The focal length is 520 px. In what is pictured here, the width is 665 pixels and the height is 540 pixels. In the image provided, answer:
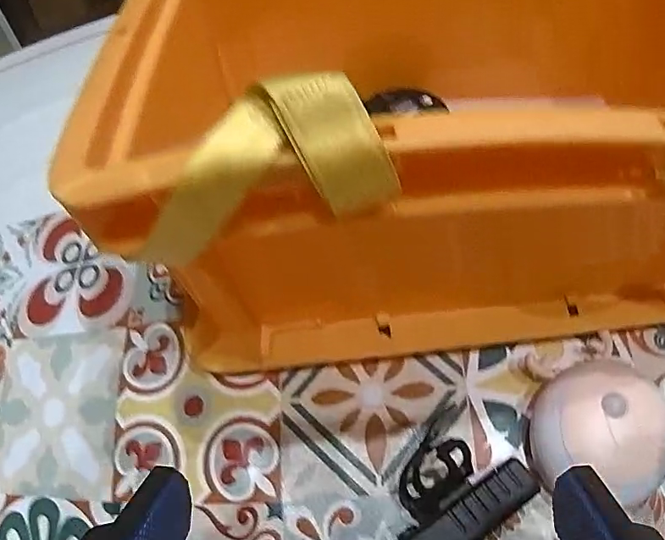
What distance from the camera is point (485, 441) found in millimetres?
227

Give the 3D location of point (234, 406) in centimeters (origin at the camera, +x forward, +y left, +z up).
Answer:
(25.2, 5.0, -6.8)

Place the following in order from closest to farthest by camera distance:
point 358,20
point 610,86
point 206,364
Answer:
point 206,364
point 358,20
point 610,86

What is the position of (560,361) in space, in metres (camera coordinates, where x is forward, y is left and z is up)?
(0.242, -0.115, -0.045)

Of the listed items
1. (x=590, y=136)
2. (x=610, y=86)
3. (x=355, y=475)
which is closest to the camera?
(x=590, y=136)

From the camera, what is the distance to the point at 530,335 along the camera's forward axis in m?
0.24

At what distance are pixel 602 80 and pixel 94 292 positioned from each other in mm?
362

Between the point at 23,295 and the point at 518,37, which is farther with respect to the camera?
the point at 23,295

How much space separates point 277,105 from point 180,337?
0.593 ft

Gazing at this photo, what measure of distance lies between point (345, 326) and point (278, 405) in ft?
0.17

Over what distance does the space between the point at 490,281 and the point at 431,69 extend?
0.529ft

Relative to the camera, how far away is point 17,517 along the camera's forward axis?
0.23 meters

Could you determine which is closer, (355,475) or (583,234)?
(583,234)

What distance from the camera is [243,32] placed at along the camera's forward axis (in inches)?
10.98

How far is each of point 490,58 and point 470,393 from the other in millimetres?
207

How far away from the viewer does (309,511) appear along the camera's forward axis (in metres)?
0.22

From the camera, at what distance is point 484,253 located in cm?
19.2

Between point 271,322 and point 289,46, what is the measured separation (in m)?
0.16

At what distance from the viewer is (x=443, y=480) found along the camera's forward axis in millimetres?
192

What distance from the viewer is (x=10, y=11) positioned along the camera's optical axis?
2.874 feet

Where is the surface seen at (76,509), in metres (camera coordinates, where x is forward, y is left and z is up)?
(0.231, 0.139, -0.122)

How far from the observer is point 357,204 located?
0.14 metres

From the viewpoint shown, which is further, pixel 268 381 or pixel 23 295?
pixel 23 295
